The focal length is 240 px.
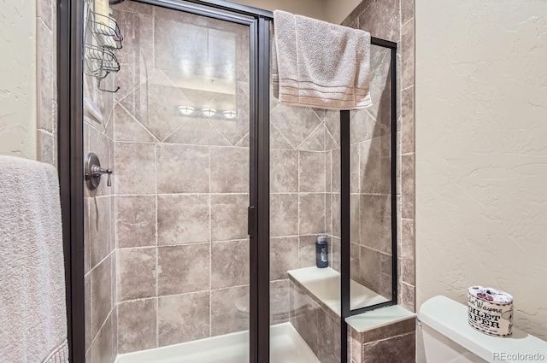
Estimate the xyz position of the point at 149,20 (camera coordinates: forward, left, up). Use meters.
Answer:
(1.32, 0.66, 0.87)

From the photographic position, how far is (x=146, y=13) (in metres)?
1.20

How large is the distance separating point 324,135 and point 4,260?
5.12ft

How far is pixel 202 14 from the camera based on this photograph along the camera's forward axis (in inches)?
41.1

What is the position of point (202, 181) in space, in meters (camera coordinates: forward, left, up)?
(1.61, 0.46, 0.00)

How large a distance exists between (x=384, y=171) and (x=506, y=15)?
757 millimetres

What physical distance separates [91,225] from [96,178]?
0.70 feet

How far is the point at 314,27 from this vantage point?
3.52 ft

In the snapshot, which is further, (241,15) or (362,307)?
(362,307)

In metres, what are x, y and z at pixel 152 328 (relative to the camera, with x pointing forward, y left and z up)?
(1.53, 0.75, -0.92)

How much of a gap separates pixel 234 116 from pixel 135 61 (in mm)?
660

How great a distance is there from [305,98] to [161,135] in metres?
0.96

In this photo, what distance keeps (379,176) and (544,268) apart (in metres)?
0.73

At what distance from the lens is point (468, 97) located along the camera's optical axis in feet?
3.23

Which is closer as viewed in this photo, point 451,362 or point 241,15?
point 451,362

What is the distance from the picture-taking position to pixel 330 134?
1563 millimetres

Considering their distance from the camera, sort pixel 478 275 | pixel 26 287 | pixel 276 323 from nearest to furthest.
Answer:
pixel 26 287 < pixel 478 275 < pixel 276 323

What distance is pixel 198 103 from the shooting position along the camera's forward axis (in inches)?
62.8

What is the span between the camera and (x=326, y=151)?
1708 millimetres

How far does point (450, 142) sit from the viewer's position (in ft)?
3.45

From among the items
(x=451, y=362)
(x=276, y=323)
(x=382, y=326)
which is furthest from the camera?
(x=276, y=323)

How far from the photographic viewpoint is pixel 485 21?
93 centimetres

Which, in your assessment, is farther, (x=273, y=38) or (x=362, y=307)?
(x=362, y=307)
